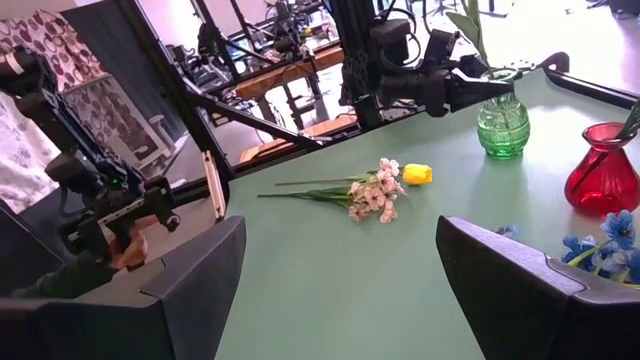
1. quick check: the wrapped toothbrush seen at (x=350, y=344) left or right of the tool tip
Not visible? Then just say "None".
None
